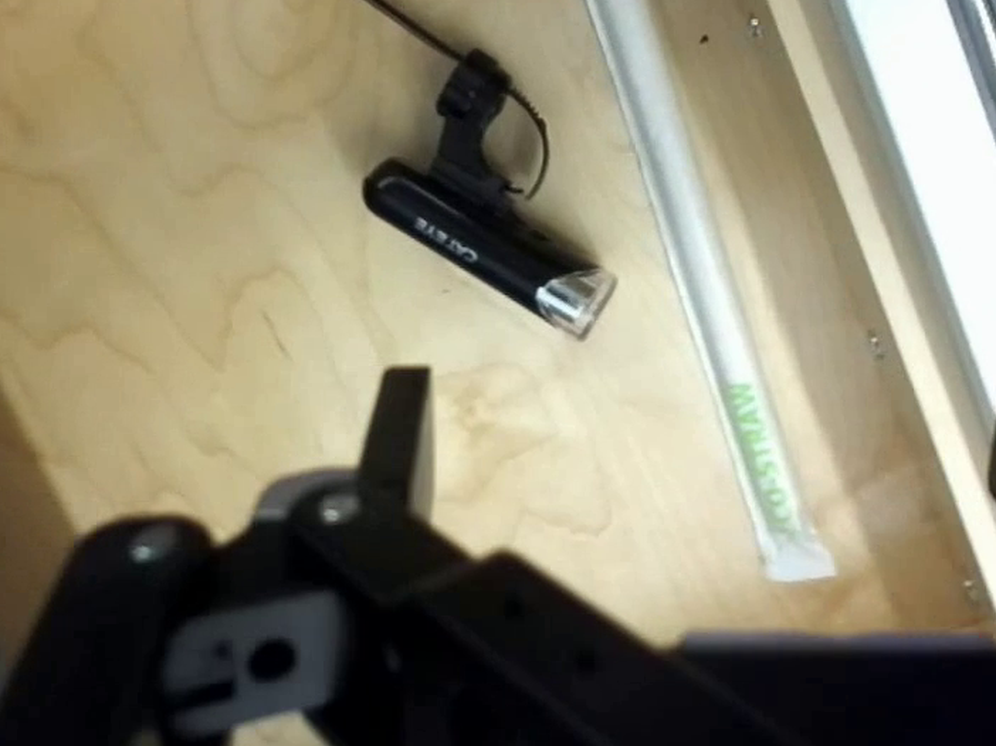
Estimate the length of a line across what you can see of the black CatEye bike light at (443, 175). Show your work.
True size ≈ 6.0 cm
Opposite edges: (406, 235), (507, 74)
Size in pixels = √((507 - 406)² + (235 - 74)²) = 190 px
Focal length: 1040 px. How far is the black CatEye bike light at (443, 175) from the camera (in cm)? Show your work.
Depth = focal length · true size / size in pixels = 1040 · 6.0 / 190 = 32.8 cm
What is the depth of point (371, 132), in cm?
35.2
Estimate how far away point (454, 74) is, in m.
0.322
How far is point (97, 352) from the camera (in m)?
0.388
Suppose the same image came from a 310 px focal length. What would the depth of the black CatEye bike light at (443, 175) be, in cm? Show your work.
Depth = focal length · true size / size in pixels = 310 · 6.0 / 190 = 9.8 cm
